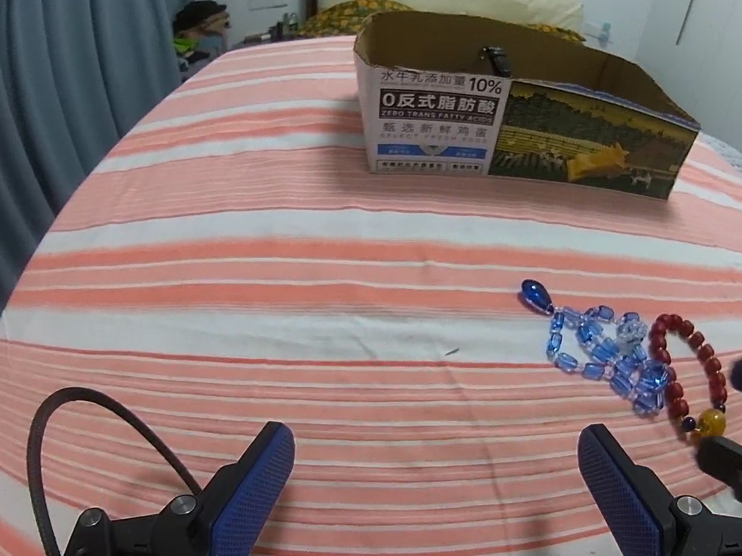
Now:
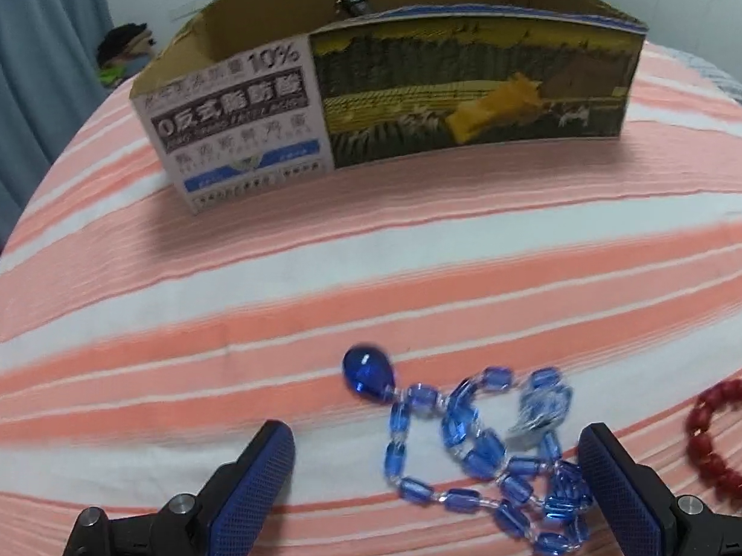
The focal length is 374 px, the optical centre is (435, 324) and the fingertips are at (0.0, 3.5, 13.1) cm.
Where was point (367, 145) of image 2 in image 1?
[514, 165]
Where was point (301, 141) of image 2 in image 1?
[476, 147]
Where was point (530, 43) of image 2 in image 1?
[630, 126]
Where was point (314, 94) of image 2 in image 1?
[499, 119]
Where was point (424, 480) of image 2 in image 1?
[573, 356]
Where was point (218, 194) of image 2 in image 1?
[399, 164]
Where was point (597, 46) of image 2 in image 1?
[667, 135]
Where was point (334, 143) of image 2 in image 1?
[495, 156]
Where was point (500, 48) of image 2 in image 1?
[612, 125]
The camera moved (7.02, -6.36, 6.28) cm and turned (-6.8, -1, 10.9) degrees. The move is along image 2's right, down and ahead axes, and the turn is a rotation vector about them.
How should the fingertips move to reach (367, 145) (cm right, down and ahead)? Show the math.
Match in image 1: (514, 165)
Lens distortion: too large to triangulate
Depth ≈ 17.1 cm
Right of the camera ≈ -3.4 cm
Down from the camera ≈ -9.0 cm
From the fingertips = (right, down, depth) − fingertips = (-3.4, -9.0, 17.1) − (0.0, 3.5, 13.1) = (-3.4, -12.5, 4.0) cm
Between the fingers? no
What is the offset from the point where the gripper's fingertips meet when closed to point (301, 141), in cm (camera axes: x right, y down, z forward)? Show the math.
Match in image 1: (476, 147)
Lens distortion: too large to triangulate
Depth ≈ 15.7 cm
Right of the camera ≈ -6.5 cm
Down from the camera ≈ -8.9 cm
From the fingertips = (right, down, depth) − fingertips = (-6.5, -8.9, 15.7) − (0.0, 3.5, 13.1) = (-6.5, -12.4, 2.6) cm
Between the fingers? no
